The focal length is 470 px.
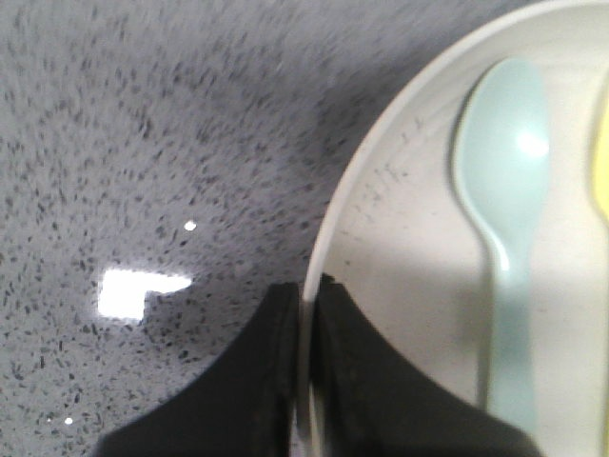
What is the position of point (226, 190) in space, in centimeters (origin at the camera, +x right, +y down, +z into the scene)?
(-2.8, -0.6, 16.6)

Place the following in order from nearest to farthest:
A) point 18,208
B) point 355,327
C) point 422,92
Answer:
point 355,327 → point 422,92 → point 18,208

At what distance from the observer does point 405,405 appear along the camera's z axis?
6.7 cm

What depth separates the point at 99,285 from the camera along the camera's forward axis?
16.3 cm

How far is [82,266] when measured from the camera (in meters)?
0.163

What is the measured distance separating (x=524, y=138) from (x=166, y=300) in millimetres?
132

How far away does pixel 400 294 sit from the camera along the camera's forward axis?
0.151 metres

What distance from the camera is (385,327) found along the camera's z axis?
0.148m

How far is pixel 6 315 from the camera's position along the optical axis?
0.161m

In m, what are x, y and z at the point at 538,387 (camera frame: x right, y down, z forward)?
(0.080, 0.062, 0.162)

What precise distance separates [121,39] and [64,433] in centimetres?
13.8

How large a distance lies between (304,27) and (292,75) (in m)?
0.018

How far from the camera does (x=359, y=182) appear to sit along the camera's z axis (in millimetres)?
137

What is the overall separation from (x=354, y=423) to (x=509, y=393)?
0.394 feet

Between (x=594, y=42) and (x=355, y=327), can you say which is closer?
(x=355, y=327)

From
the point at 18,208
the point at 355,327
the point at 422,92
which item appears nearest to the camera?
the point at 355,327

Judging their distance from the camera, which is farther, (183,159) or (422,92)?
(183,159)

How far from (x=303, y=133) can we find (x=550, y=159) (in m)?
0.083

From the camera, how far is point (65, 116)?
163 millimetres

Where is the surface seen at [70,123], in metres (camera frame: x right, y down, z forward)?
(-0.081, -0.029, 0.163)

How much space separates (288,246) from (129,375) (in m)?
0.071

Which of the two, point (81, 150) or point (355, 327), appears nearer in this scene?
point (355, 327)

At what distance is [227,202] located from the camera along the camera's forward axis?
166mm
